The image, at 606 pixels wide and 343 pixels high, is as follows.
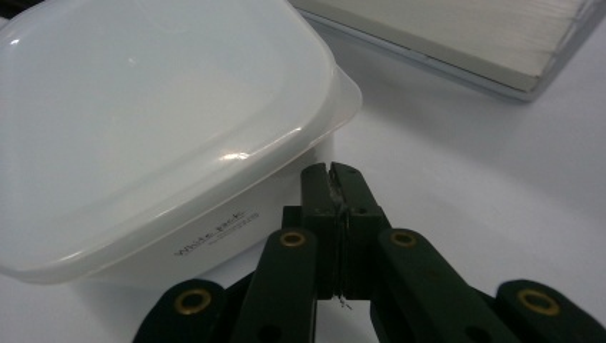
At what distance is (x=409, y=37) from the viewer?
0.526 ft

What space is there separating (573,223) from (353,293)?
10.4 centimetres

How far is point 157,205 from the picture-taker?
81 mm

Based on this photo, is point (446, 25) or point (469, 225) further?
point (446, 25)

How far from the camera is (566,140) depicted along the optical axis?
5.37 inches

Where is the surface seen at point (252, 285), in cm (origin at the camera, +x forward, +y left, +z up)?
(5.7, 0.9, -2.1)

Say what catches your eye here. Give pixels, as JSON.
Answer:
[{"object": "container", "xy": [163, 143]}]

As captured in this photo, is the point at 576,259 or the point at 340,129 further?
the point at 340,129

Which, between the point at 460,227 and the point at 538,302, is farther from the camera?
the point at 460,227

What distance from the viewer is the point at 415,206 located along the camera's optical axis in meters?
0.134

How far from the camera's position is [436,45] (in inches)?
6.05

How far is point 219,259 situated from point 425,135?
10.9 centimetres

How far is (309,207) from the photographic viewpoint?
8.1 centimetres

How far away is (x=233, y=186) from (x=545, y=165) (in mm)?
133

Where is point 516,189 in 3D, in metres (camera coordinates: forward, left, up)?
(0.131, -0.091, -0.008)

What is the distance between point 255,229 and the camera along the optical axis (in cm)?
12.7

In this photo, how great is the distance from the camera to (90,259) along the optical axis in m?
0.078
